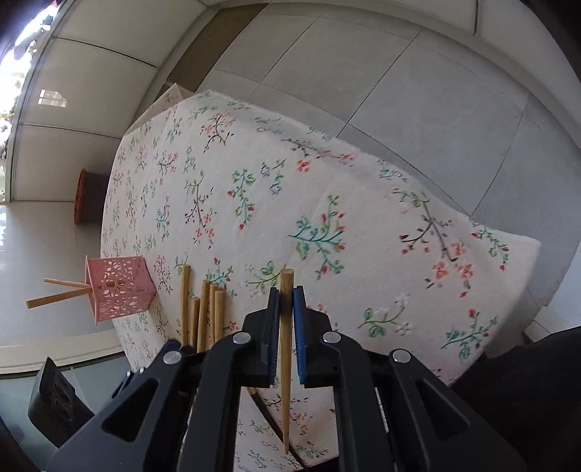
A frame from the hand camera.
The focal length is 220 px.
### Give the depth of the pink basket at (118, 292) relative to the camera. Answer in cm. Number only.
23.4

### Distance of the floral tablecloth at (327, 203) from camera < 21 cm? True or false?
true

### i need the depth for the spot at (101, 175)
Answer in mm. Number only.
737

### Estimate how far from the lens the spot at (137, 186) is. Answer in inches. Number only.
12.6

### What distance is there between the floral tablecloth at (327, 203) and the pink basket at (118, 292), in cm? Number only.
28.4

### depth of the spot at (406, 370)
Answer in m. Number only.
0.060

